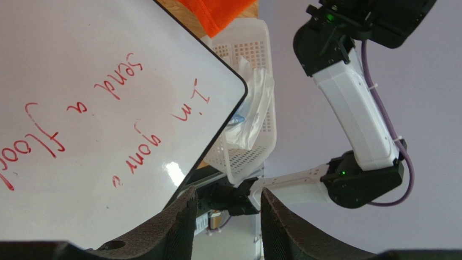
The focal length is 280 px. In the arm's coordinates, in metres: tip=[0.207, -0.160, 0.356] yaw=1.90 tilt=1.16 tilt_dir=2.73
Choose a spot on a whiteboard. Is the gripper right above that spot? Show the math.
Whiteboard: at (99, 98)
Where the gripper would land: (35, 155)
Gap right in the picture ≈ 0.072 m
Gap up in the picture ≈ 0.062 m
Picture right, in the arm's axes = (cos(yaw), sin(yaw)) = (cos(1.90), sin(1.90)) = (-0.323, 0.946)
Picture up, in the arm's axes = (-sin(yaw), cos(yaw)) = (-0.946, -0.323)
Move = gap right * picture right + gap up * picture up = 0.072 * (-0.323, 0.946) + 0.062 * (-0.946, -0.323) = (-0.082, 0.048) m
Goal = tip + move = (0.207, -0.160) + (-0.082, 0.048) = (0.125, -0.112) m
Distance to move = sqrt((-0.082)^2 + 0.048^2) = 0.095 m
Lined up (within 0.02 m)? 0.095 >= 0.02, so no
